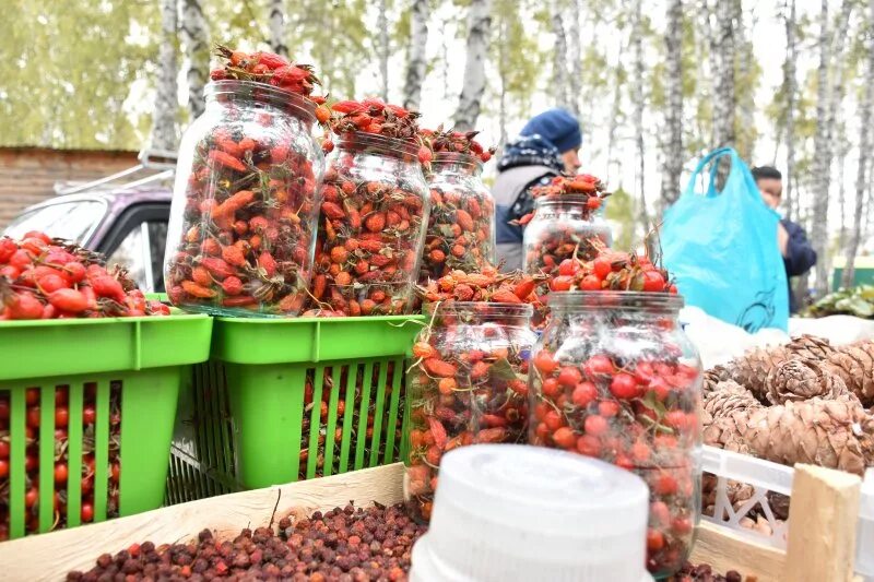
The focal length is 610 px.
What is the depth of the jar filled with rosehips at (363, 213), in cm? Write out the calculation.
Edge pixels: (383, 136), (362, 315)
Physical size ≈ 16.8 cm
Size in pixels = √((383 − 362)² + (315 − 136)²) = 180 px
Distance from the camera = focal length × physical size ÷ size in pixels = 610 × 16.8 ÷ 180 = 56.9 cm
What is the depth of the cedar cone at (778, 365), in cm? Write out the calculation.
Edge pixels: (709, 373), (832, 351)
Physical size ≈ 14.4 cm
Size in pixels = √((832 − 709)² + (373 − 351)²) = 125 px
Distance from the camera = focal length × physical size ÷ size in pixels = 610 × 14.4 ÷ 125 = 70.3 cm
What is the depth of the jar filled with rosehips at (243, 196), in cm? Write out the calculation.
Edge pixels: (263, 83), (233, 313)
Physical size ≈ 19.3 cm
Size in pixels = √((263 − 233)² + (313 − 83)²) = 232 px
Distance from the camera = focal length × physical size ÷ size in pixels = 610 × 19.3 ÷ 232 = 50.7 cm
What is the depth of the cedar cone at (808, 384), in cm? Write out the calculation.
Edge pixels: (765, 398), (849, 390)
Physical size ≈ 8.6 cm
Size in pixels = √((849 − 765)² + (398 − 390)²) = 84 px
Distance from the camera = focal length × physical size ÷ size in pixels = 610 × 8.6 ÷ 84 = 62.5 cm
